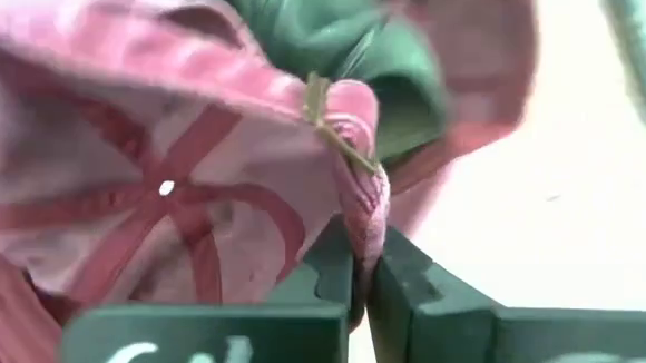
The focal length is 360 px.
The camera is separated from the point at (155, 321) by 3.5 centimetres.
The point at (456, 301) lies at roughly 6.0 centimetres from the camera.
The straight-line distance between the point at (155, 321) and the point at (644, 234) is 43.6 centimetres.
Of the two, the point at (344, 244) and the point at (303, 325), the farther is the point at (344, 244).
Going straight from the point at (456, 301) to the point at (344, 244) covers 3.0 centimetres.
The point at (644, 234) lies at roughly 33.6 centimetres from the camera.
